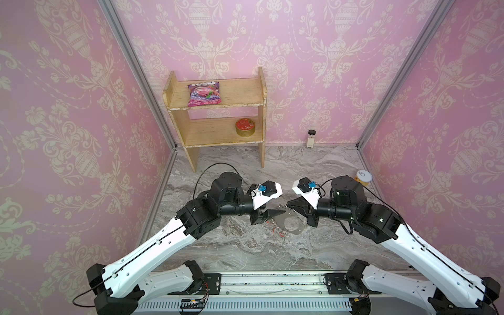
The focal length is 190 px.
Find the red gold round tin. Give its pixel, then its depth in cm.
(245, 127), 96.5 cm
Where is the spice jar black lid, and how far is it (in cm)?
(311, 133), 117.3 cm
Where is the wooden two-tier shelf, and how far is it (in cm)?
(194, 134), 99.0 cm
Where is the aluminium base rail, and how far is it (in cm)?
(221, 283), 76.5 cm
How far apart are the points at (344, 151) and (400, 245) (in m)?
0.846
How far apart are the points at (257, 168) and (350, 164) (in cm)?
54.4
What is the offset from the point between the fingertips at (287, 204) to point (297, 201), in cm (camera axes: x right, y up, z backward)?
2.4, 1.5, 4.1
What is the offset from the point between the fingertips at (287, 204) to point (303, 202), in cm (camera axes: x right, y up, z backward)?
3.8, 1.7, 6.4
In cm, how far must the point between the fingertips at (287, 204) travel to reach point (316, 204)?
10.8
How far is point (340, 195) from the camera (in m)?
0.482
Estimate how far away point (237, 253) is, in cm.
82.6
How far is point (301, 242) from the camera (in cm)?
84.8
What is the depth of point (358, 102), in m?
1.046
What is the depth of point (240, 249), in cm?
83.5
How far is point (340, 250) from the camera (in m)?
0.831
